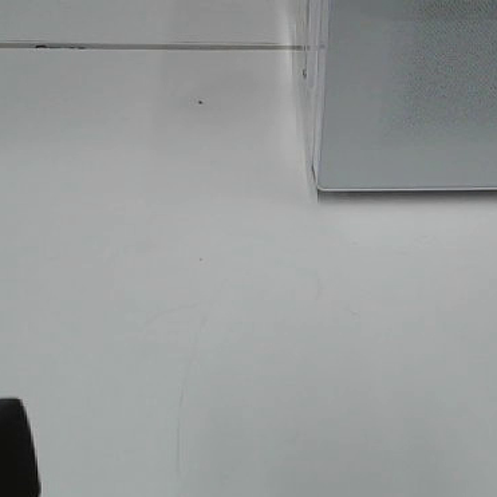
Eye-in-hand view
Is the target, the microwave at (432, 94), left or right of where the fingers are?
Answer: For the microwave at (432, 94), it's right.
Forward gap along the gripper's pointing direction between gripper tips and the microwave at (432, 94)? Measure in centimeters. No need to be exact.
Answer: Still 37 cm.
